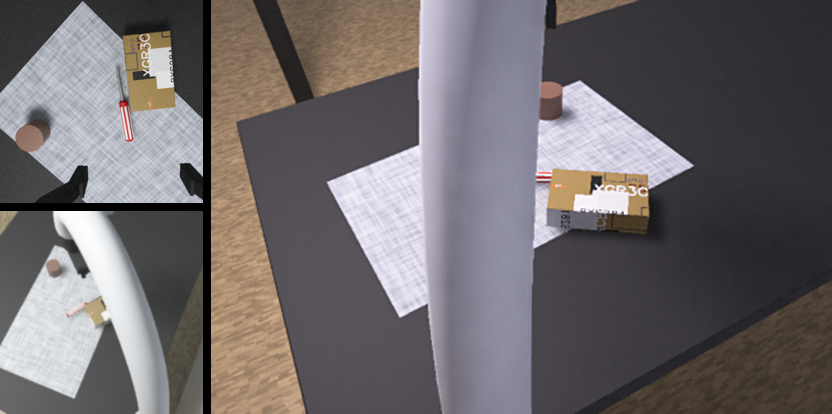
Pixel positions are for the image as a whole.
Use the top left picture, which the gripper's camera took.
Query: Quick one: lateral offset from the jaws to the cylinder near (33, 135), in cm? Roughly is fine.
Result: Looks like 14 centimetres left.
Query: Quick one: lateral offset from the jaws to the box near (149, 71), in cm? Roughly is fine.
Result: Looks like 4 centimetres right.
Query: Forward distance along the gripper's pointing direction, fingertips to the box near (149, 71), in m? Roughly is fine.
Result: Estimated 0.20 metres.
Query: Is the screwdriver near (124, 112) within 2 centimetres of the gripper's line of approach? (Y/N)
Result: Y
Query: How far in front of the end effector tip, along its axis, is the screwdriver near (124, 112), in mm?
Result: Looks like 221 millimetres.
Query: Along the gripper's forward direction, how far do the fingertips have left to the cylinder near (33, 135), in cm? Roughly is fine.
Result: Estimated 19 centimetres.
